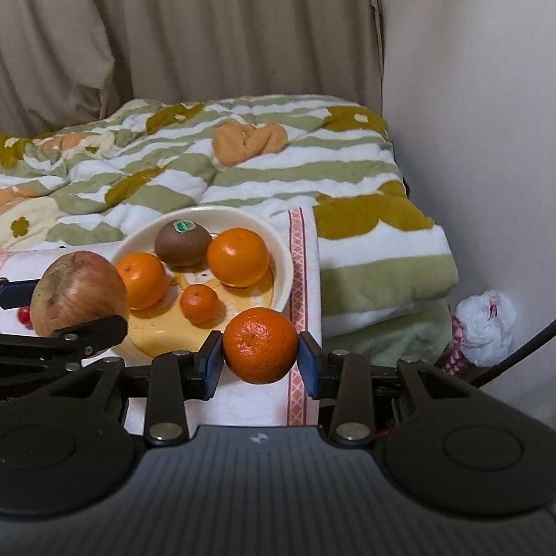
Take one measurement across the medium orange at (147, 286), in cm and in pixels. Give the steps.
True size ≈ 5.5 cm
Endpoints: (137, 252), (154, 306)
Size in the image = sqrt((154 - 137)^2 + (306 - 252)^2) = 57 px
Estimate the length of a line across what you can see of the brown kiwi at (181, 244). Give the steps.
True size ≈ 5.2 cm
Endpoints: (174, 267), (189, 220)
Size in the image = sqrt((189 - 174)^2 + (267 - 220)^2) = 49 px
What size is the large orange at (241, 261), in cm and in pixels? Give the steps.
True size ≈ 6.0 cm
Endpoints: (219, 233), (258, 282)
Size in the image = sqrt((258 - 219)^2 + (282 - 233)^2) = 63 px
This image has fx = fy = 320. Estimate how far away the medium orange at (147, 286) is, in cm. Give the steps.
Distance = focal length * true size / size in the image = 320 * 5.5 / 57 = 30.9 cm
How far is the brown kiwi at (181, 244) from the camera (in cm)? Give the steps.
Distance = focal length * true size / size in the image = 320 * 5.2 / 49 = 34.0 cm
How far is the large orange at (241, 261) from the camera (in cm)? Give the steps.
Distance = focal length * true size / size in the image = 320 * 6.0 / 63 = 30.5 cm
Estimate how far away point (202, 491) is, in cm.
4.1
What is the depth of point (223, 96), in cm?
130.4
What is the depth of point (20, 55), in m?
0.916
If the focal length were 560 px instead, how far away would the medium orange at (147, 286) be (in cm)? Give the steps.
Distance = focal length * true size / size in the image = 560 * 5.5 / 57 = 54.0 cm
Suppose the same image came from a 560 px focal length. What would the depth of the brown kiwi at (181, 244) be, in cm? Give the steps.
Distance = focal length * true size / size in the image = 560 * 5.2 / 49 = 59.4 cm
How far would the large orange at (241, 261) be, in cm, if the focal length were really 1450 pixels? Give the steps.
Distance = focal length * true size / size in the image = 1450 * 6.0 / 63 = 138.1 cm
